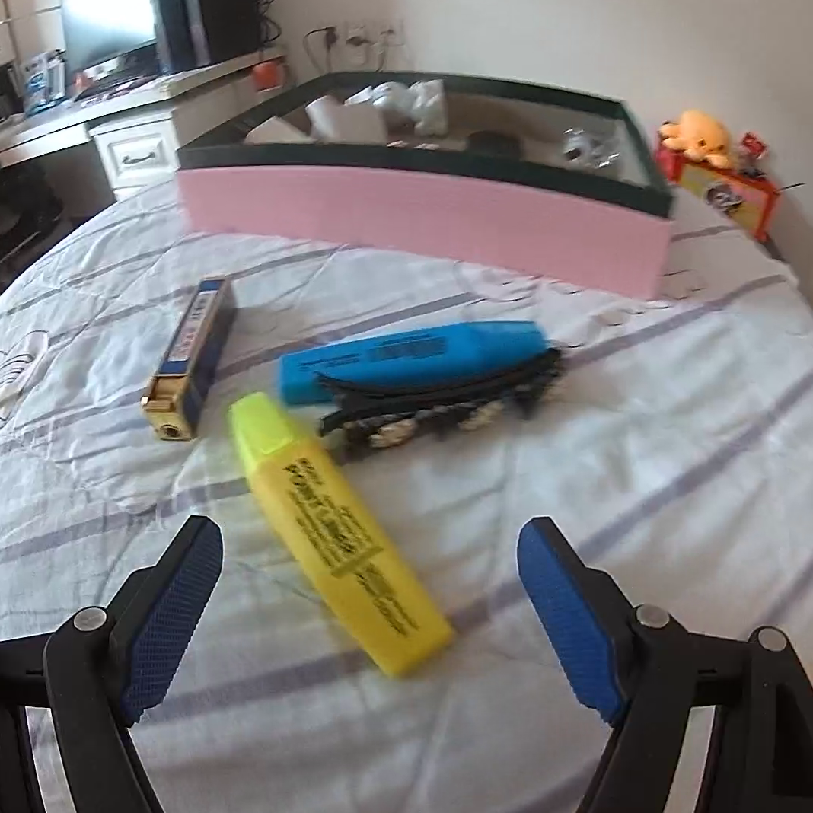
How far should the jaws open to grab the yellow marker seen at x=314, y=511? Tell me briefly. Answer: Best guess: 0.024 metres.
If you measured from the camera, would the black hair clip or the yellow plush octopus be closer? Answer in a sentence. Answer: The black hair clip is in front.
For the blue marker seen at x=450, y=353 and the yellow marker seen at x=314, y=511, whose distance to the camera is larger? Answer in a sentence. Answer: The blue marker is the farther one.
